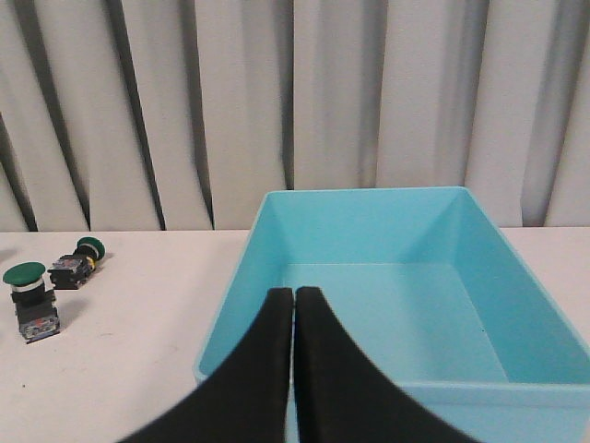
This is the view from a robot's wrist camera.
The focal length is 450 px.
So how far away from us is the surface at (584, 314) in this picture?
468 millimetres.
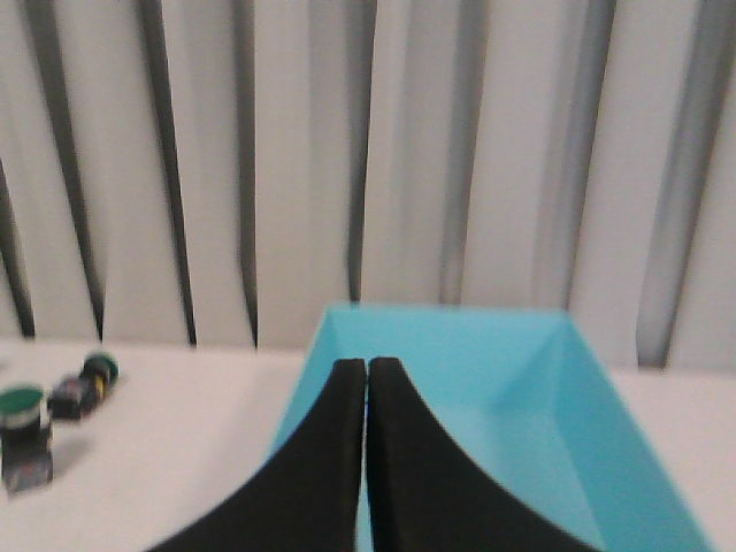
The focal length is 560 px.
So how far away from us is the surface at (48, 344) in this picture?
721 millimetres.
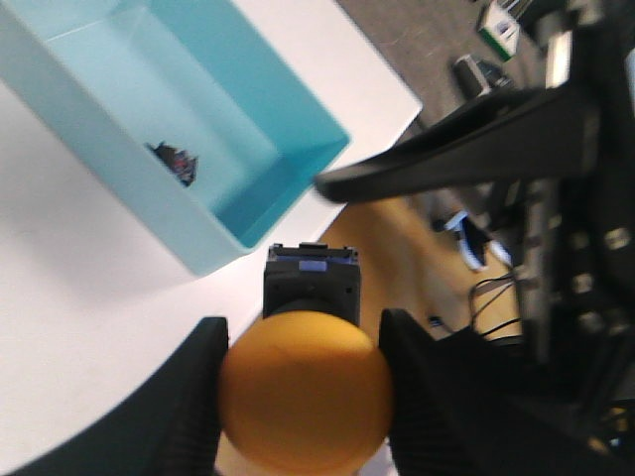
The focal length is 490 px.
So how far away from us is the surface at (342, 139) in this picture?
604 millimetres.
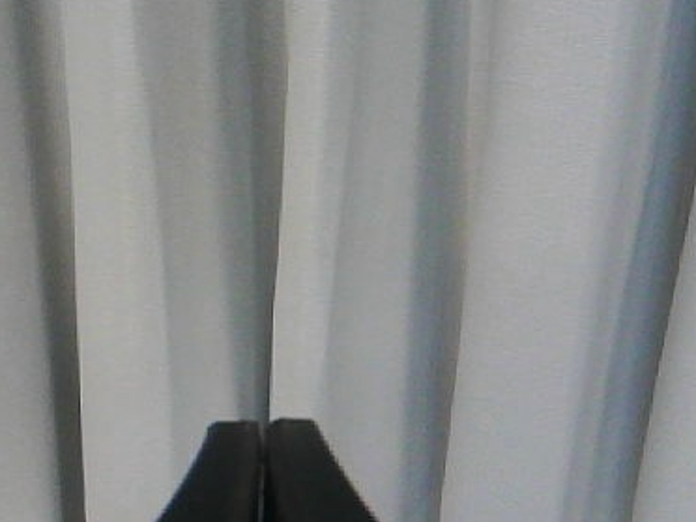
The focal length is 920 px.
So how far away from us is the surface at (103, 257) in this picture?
532 millimetres.
